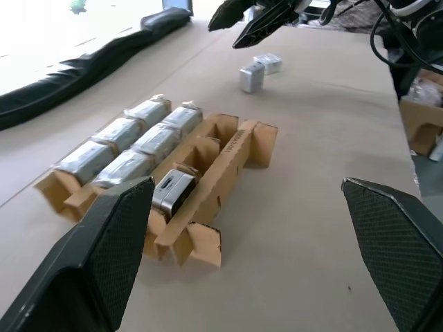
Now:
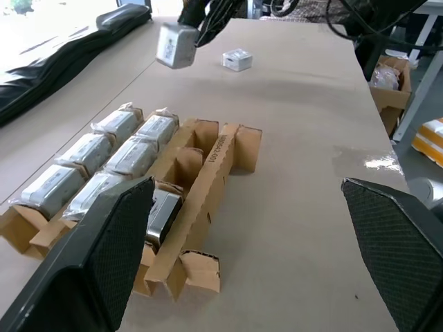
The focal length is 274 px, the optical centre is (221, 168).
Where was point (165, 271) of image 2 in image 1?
[172, 237]
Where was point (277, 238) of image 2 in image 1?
[280, 227]
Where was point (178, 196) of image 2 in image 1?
[192, 177]
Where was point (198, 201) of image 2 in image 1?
[209, 184]
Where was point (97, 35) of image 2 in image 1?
[139, 34]
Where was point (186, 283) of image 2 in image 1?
[191, 255]
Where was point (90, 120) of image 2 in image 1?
[127, 107]
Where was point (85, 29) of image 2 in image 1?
[129, 28]
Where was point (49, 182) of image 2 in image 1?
[85, 155]
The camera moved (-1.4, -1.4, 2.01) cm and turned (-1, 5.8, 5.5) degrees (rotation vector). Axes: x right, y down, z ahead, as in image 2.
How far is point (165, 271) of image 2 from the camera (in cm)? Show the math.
Match in image 1: (172, 237)
Lens distortion: small
Corrected for the turn = (172, 237) rotated by (1, -5.8, -5.5) degrees = (150, 239)
Disparity in y = 239 - 271 = -32 px
Pixels from centre = 239 - 168 = 71 px
Depth = (focal length × move down - pixels from centre × move ahead) / disparity = (274 × (-1.4) - 71 × 2.01) / (-32) = (-383.6 - 142.71) / (-32) = -526.31 / (-32) = 16.4 cm
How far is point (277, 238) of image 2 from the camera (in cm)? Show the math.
Match in image 1: (280, 227)
Lens distortion: small
Corrected for the turn = (280, 227) rotated by (1, -5.8, -5.5) degrees = (256, 217)
Disparity in x = 256 - 277 = -21 px
Pixels from centre = 256 - 221 = 35 px
Depth = (focal length × move right - pixels from centre × move ahead) / disparity = (274 × (-1.4) - 35 × 2.01) / (-21) = (-383.6 - 70.35) / (-21) = -453.95 / (-21) = 21.6 cm
